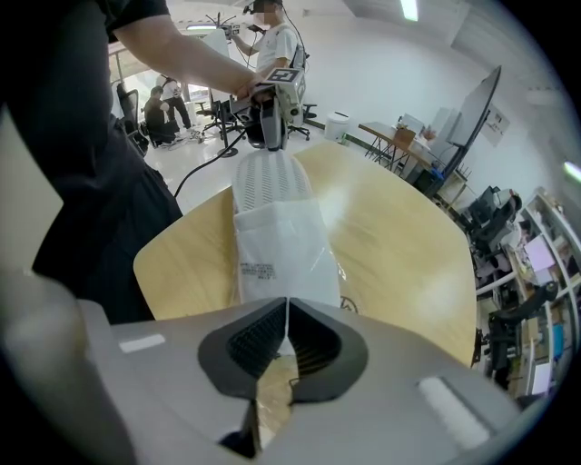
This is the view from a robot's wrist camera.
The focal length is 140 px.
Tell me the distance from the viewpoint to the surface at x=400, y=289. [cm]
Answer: 15.5 centimeters
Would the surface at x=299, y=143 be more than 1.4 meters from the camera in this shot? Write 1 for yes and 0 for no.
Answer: 1
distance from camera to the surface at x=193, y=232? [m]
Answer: 0.171 meters
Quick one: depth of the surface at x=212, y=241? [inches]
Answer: 6.6 inches
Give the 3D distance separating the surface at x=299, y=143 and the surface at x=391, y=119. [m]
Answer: 1.837 meters
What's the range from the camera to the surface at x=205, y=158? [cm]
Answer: 167.6 centimeters
